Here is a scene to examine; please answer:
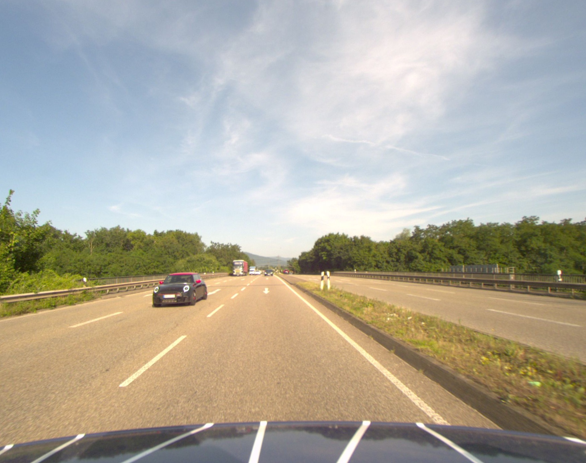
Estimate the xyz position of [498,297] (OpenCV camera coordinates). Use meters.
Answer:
(10.82, 3.63, 17.06)

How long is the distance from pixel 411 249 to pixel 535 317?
228 feet

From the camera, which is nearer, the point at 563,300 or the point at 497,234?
the point at 563,300

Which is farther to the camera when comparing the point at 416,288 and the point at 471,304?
the point at 416,288

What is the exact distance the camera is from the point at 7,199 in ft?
55.7

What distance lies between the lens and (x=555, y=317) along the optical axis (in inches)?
397

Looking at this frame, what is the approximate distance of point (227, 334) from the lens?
23.8 ft

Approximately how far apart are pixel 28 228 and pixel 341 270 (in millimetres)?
62340

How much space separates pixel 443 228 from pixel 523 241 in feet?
56.7

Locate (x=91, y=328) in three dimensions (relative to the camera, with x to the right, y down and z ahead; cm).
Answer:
(-599, 287, 817)

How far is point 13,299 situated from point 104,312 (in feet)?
10.9

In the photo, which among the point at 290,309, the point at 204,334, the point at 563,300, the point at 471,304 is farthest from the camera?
the point at 563,300

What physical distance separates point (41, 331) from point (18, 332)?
0.65 metres

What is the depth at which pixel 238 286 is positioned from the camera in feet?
88.4

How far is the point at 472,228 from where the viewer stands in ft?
258

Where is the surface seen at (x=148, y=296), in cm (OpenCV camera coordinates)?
(-929, 418, 1824)

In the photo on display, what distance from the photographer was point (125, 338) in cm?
693

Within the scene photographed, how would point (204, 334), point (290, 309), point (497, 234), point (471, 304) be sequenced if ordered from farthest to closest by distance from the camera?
point (497, 234) → point (471, 304) → point (290, 309) → point (204, 334)

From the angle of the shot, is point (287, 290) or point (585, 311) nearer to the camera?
point (585, 311)

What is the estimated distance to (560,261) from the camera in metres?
73.9

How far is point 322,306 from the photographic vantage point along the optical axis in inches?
469

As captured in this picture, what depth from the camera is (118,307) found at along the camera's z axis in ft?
43.4

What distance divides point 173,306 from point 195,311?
2403 mm
